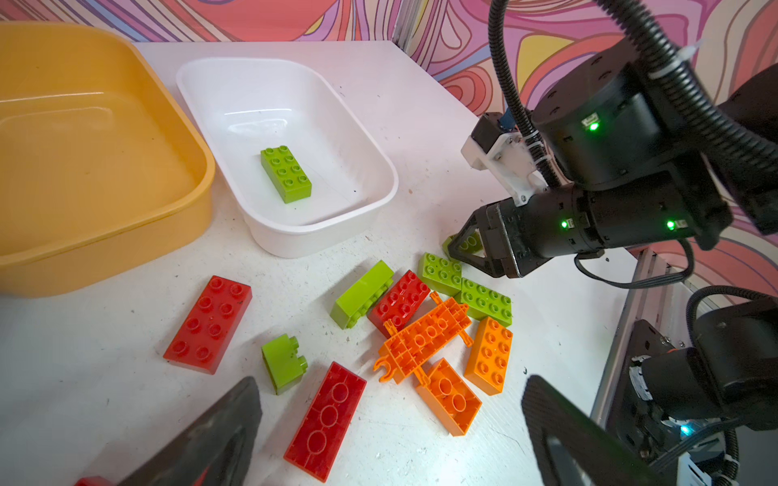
The forward distance from the fingertips along the approach axis to the small green brick seen at x=283, y=365 is 3 inches.
Distance from the claw tips to the red brick seen at x=325, y=420 is estimated at 5 inches.
Relative to the jaws, the side-to-side position of the small green brick seen at x=283, y=365 is 3 inches left.
